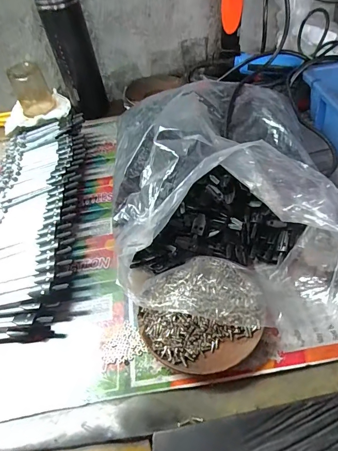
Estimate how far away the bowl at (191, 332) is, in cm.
31.7
